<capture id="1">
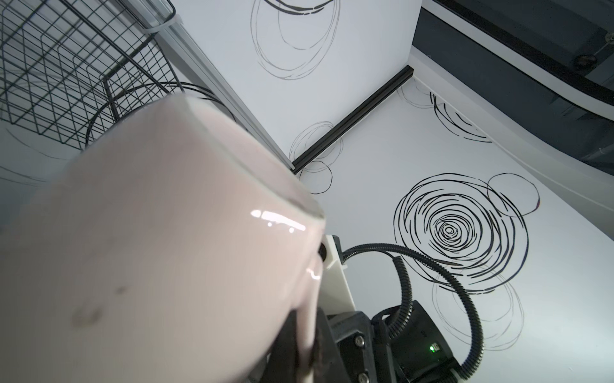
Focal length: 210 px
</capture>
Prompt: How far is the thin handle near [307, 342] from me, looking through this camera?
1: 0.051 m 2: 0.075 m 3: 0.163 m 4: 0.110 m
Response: 2

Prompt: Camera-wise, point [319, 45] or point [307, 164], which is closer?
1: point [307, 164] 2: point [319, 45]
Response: 2

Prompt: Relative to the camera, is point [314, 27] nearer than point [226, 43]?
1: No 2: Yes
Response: 1

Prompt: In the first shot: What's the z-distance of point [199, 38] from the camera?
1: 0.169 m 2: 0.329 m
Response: 2

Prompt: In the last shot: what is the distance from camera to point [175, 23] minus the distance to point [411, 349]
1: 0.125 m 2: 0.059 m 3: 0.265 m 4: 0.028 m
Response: 2

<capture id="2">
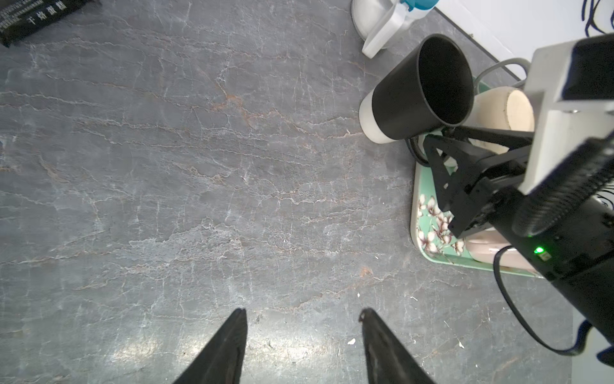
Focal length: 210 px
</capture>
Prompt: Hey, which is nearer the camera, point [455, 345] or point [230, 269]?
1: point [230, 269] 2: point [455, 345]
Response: 1

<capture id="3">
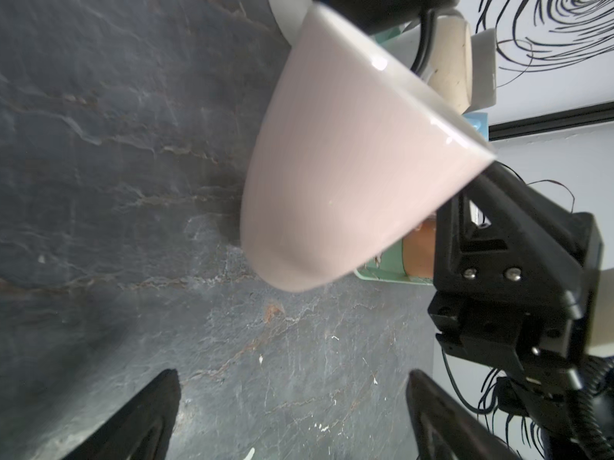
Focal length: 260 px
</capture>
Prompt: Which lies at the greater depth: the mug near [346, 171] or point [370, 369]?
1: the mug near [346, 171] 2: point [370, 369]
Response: 2

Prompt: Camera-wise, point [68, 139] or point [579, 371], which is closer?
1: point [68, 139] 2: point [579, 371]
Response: 1

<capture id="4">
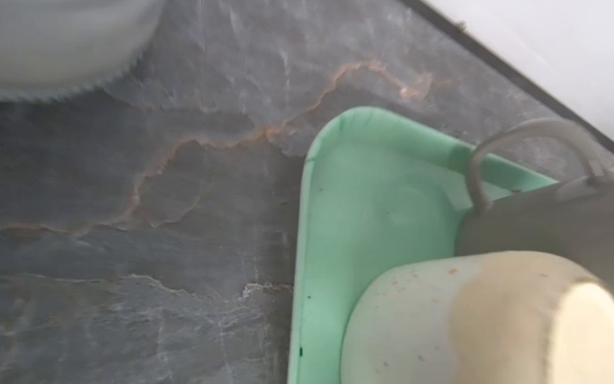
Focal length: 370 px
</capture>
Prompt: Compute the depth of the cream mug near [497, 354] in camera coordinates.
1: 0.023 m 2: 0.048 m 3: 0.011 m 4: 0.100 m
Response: 4

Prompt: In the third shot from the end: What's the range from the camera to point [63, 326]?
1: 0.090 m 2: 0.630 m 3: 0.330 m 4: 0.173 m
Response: 4

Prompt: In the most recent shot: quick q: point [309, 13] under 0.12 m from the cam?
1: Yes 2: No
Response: 2

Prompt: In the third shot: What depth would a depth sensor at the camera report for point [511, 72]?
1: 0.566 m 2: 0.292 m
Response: 1

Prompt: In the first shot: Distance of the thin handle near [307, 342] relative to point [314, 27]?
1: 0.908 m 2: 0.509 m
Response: 2

